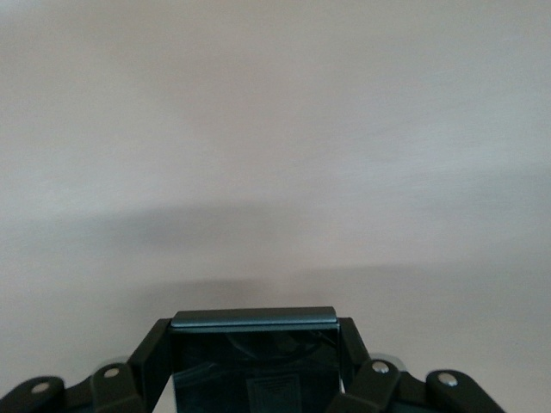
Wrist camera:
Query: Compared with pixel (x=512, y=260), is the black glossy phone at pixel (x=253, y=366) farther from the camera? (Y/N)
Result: N
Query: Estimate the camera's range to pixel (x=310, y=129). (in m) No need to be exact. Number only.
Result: 0.24
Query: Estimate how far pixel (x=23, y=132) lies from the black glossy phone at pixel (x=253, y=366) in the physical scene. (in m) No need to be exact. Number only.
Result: 0.25
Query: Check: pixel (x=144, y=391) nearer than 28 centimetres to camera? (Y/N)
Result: Y
